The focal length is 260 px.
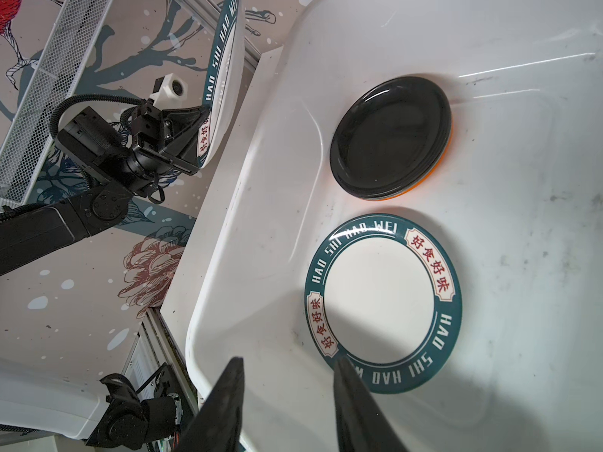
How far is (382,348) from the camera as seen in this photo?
0.942ft

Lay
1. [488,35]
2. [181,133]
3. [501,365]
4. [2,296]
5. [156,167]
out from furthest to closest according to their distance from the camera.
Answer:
1. [2,296]
2. [156,167]
3. [181,133]
4. [488,35]
5. [501,365]

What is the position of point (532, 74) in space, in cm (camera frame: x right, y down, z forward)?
(22.5, -13.9, 26.1)

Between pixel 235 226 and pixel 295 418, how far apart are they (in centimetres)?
19.1

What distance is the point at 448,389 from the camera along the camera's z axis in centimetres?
24.4

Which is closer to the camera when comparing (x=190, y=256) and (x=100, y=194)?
(x=100, y=194)

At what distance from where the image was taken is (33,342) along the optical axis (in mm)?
559

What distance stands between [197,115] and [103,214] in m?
0.194

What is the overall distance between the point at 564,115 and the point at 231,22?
13.52 inches

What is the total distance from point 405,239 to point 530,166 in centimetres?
12.6

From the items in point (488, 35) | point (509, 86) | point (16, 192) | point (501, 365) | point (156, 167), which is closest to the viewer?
point (501, 365)

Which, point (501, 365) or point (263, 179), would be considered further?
point (263, 179)

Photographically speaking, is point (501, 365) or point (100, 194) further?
point (100, 194)

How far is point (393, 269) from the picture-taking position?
0.303m

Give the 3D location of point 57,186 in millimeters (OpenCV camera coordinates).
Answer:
(-526, -80, 522)

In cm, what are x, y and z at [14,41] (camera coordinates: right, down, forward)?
(-52.3, -31.4, 43.4)

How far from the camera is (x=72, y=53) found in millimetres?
454

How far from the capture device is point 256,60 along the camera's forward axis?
2.356ft

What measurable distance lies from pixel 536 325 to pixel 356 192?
0.202 metres

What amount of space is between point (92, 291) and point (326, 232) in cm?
62.2

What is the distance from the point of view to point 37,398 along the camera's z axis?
312 mm

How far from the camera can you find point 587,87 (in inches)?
9.26

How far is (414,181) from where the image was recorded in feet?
0.944
